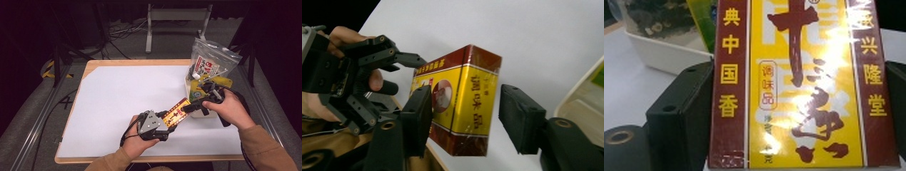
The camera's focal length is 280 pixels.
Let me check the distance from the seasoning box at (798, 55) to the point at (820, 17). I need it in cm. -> 1.6 centimeters
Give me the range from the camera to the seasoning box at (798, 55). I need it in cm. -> 8.7 centimeters
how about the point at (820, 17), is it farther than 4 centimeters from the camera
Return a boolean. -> true
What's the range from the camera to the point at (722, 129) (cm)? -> 8.0 centimeters
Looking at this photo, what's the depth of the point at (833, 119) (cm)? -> 7.9 centimeters
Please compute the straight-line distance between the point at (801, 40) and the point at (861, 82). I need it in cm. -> 2.3 centimeters
